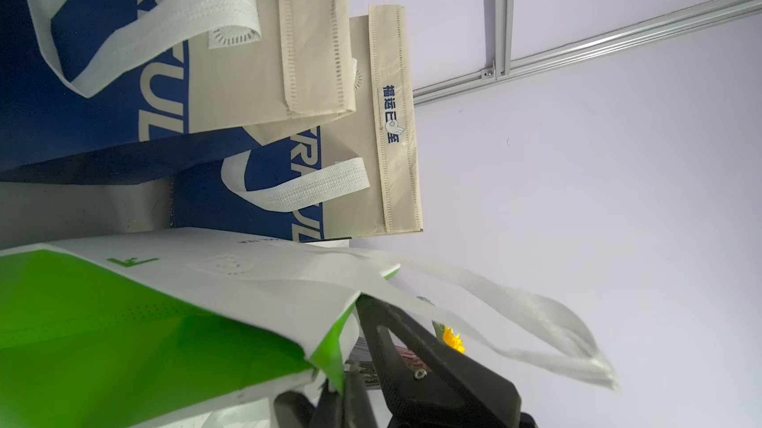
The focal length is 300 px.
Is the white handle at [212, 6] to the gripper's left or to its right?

left

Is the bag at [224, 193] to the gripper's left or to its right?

left

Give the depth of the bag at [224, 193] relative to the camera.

11.4 inches

